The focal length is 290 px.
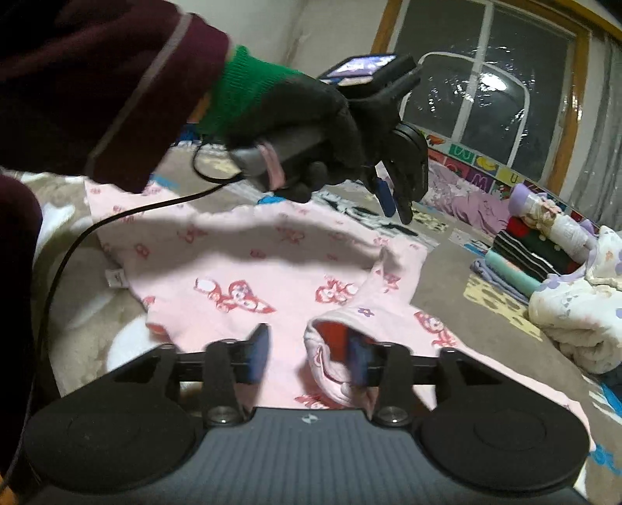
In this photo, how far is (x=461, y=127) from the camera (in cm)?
149.2

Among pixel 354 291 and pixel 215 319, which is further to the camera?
pixel 354 291

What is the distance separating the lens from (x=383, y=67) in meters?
0.166

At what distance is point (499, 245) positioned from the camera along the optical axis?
1.438 ft

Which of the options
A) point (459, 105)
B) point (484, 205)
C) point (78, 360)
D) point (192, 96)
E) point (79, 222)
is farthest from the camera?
point (459, 105)

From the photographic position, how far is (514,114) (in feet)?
4.141

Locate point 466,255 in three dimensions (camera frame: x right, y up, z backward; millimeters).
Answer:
(348, 14, -565)

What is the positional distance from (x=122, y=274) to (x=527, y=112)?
6.679ft

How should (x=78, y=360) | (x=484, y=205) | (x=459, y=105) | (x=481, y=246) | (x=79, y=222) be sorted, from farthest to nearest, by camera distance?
(x=459, y=105)
(x=484, y=205)
(x=481, y=246)
(x=79, y=222)
(x=78, y=360)

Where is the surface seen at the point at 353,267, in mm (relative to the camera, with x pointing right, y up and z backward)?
(47, -6, -290)

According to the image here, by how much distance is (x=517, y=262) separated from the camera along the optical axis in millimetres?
413

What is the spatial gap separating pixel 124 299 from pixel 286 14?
2.551 meters

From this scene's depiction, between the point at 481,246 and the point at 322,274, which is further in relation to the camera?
the point at 481,246

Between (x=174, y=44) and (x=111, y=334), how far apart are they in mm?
161

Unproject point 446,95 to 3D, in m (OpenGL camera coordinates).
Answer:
(0.899, 1.066, -1.479)

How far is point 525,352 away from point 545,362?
0.119 feet

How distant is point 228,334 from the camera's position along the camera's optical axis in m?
0.158

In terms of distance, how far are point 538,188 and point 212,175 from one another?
1.762m

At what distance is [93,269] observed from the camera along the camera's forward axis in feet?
0.536

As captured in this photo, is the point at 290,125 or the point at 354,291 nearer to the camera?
the point at 290,125

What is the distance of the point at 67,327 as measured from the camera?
119mm

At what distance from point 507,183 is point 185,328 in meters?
1.836

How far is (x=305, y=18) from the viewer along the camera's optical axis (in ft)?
5.948
